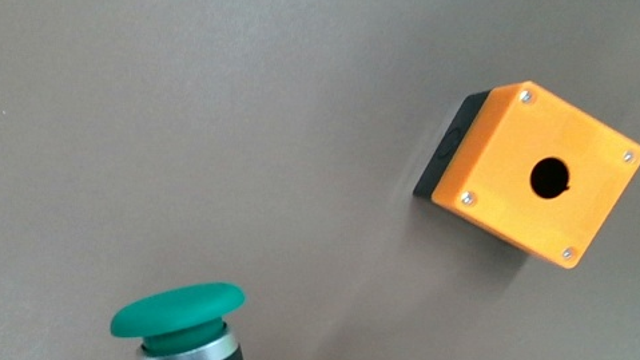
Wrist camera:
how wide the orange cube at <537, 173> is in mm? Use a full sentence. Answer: The estimated width of the orange cube at <537, 173> is 96 mm.
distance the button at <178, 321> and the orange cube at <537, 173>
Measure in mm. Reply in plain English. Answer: Straight-line distance, the button at <178, 321> to the orange cube at <537, 173>: 223 mm.
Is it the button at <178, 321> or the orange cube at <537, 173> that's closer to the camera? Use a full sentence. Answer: Weighing the button at <178, 321> against the orange cube at <537, 173> for camera distance, the nearer is the button.
